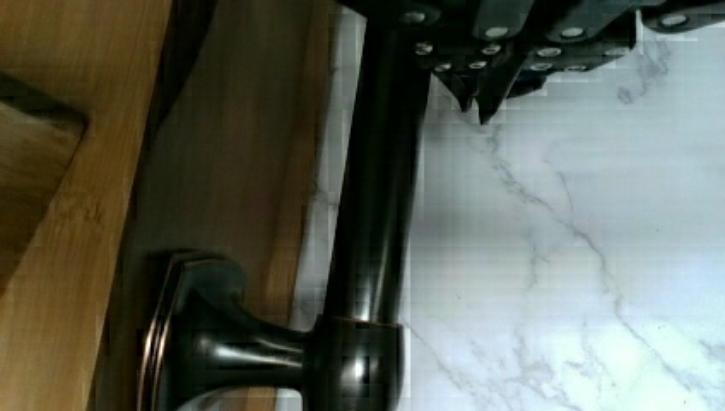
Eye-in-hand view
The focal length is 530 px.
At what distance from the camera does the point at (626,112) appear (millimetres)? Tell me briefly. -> The point at (626,112) lies at roughly 217 millimetres from the camera.
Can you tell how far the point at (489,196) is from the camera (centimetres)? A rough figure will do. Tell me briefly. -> Looking through the camera, the point at (489,196) is about 22 centimetres away.
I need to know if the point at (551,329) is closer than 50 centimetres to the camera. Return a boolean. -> True
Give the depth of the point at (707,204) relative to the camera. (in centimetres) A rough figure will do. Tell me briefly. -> In this image, the depth of the point at (707,204) is roughly 21 centimetres.
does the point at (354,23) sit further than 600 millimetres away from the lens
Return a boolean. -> False
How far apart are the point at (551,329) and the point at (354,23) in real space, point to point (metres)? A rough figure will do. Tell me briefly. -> Measured point to point, the point at (551,329) and the point at (354,23) are 0.15 metres apart.
